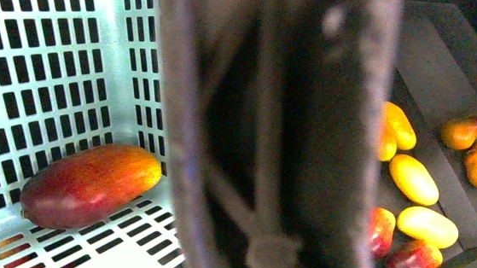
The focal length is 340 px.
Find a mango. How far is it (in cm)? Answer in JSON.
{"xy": [419, 222], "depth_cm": 61.7}
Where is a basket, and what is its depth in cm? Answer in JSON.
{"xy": [51, 61], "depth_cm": 27.8}
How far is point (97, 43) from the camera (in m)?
0.300
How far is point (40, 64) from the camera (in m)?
0.274
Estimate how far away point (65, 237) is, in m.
0.266
